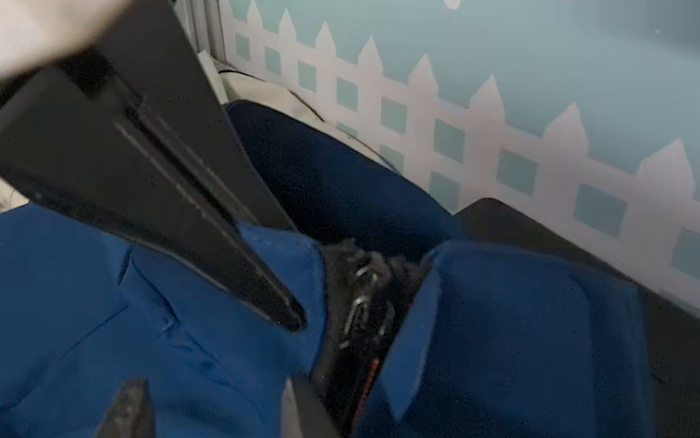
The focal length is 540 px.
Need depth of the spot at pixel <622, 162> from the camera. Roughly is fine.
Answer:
Roughly 0.41 m from the viewpoint.
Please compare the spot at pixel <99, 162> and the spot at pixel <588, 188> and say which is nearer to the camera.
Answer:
The spot at pixel <99, 162>.
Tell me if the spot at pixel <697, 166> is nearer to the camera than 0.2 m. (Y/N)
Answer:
N
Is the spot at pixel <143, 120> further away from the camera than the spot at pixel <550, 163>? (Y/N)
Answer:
N
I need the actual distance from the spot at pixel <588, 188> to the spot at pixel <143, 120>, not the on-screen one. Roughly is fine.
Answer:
About 0.39 m, straight-line.
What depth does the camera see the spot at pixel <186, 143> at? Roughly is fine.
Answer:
Maybe 0.11 m.
